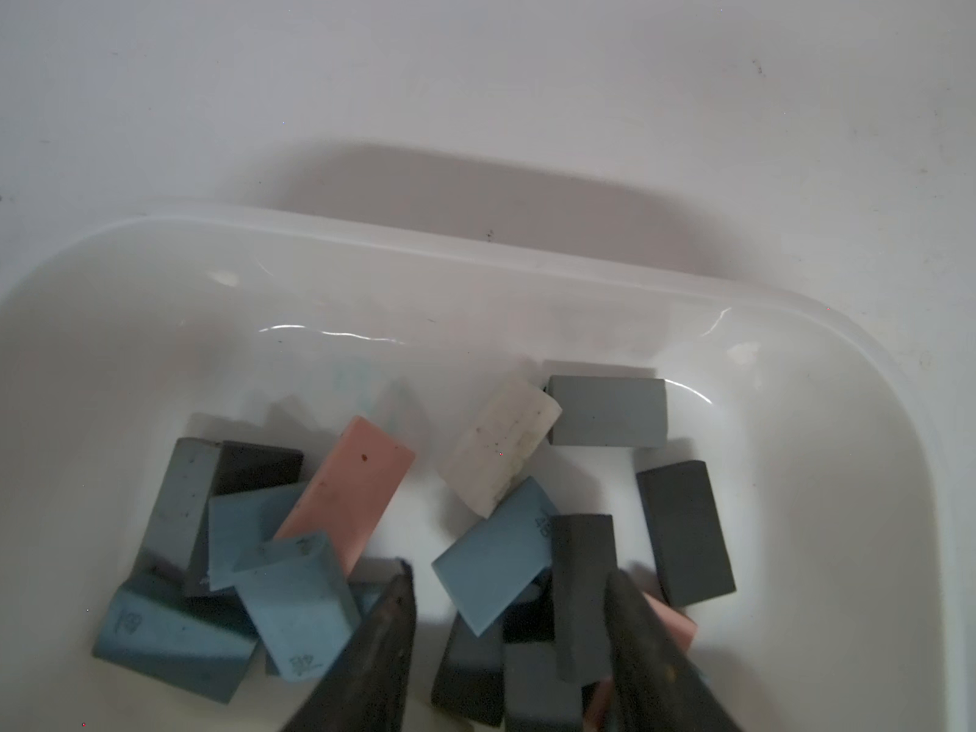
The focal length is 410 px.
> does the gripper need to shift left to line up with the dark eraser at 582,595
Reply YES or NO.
NO
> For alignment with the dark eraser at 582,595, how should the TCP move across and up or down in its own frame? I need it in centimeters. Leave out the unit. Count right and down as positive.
[2.6, 4.1]
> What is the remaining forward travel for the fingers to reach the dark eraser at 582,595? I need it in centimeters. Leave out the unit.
2.7
